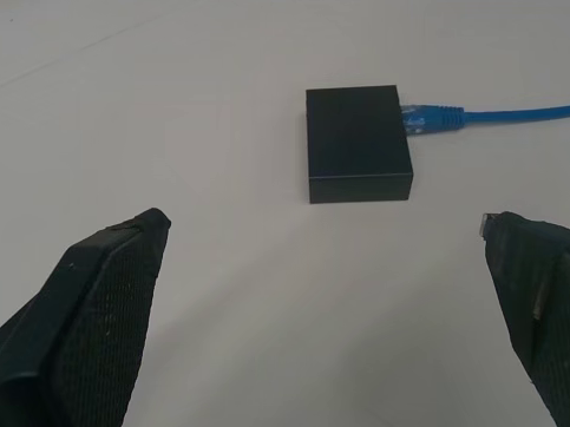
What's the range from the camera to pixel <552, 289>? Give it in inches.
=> 2.9 inches
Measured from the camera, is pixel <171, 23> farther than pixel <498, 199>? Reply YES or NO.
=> YES
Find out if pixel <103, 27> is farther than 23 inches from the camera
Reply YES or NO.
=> NO
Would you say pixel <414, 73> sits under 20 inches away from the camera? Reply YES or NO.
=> YES
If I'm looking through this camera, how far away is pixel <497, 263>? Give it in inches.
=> 3.7 inches
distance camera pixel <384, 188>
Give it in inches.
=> 7.6 inches
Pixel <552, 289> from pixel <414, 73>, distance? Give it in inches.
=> 7.5 inches
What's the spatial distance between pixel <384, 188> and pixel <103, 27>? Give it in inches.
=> 8.5 inches
